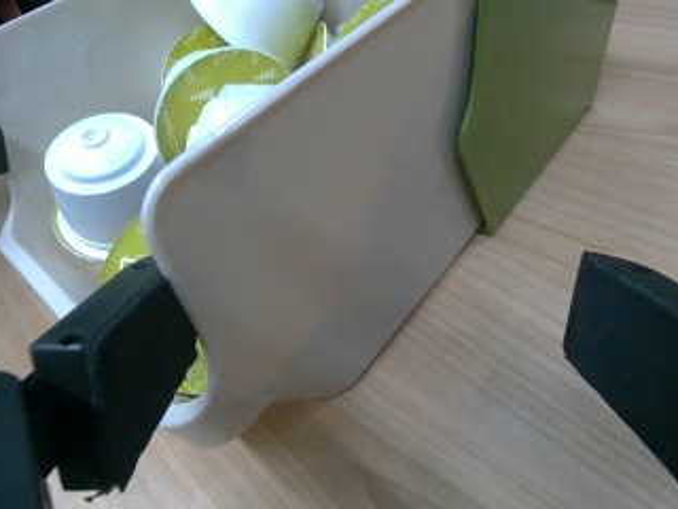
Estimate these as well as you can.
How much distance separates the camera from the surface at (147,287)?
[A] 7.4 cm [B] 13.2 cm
[A]
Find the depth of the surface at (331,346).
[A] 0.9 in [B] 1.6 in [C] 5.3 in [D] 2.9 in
[C]
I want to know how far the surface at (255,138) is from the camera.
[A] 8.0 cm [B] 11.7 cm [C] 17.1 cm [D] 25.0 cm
[A]
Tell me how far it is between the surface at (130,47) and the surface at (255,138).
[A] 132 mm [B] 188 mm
[A]
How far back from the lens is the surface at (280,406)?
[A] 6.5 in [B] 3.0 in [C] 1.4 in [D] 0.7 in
[A]
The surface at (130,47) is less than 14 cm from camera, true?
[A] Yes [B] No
[B]
